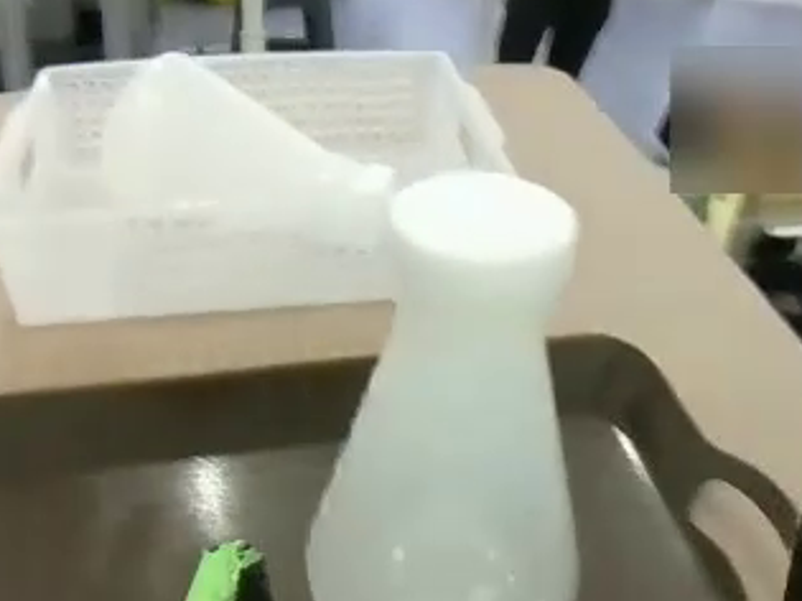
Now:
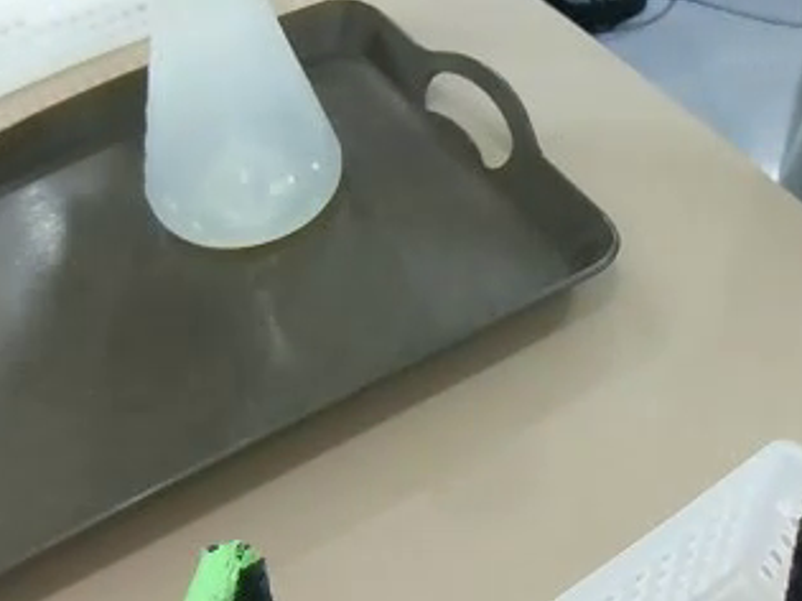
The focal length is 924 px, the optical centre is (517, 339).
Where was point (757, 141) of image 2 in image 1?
out of view
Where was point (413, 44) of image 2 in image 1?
[693, 430]
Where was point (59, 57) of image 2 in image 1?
[242, 293]
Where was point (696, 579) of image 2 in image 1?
out of view
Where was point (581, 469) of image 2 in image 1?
out of view
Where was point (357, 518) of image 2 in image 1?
out of view
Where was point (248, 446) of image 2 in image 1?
out of view
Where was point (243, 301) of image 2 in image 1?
out of view
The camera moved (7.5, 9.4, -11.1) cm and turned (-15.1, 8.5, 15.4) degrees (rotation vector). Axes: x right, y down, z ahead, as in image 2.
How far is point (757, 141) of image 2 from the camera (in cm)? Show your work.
In image 1: out of view, so can't triangulate
Depth by eye ≈ 192.3 cm
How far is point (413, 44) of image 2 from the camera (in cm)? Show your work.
In image 1: (693, 430)
Lens distortion: too large to triangulate
Depth by eye ≈ 53.2 cm
